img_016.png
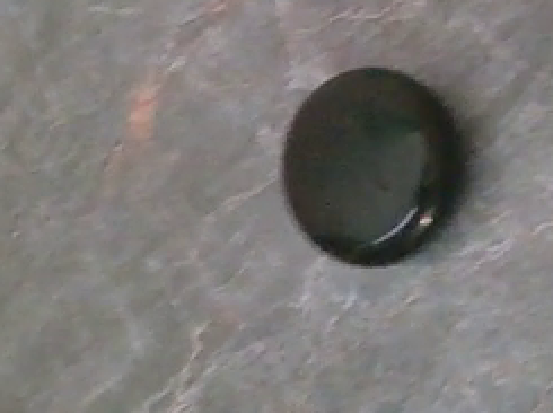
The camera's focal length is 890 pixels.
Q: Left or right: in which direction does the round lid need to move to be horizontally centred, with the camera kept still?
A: Left.
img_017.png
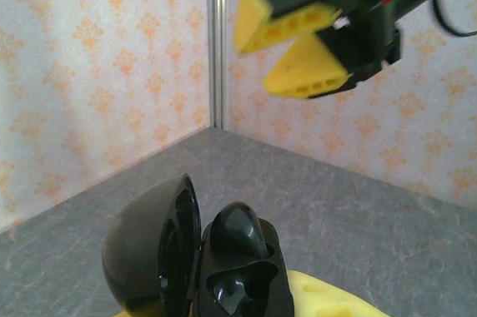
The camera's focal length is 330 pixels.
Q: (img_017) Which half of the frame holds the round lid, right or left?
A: Left.
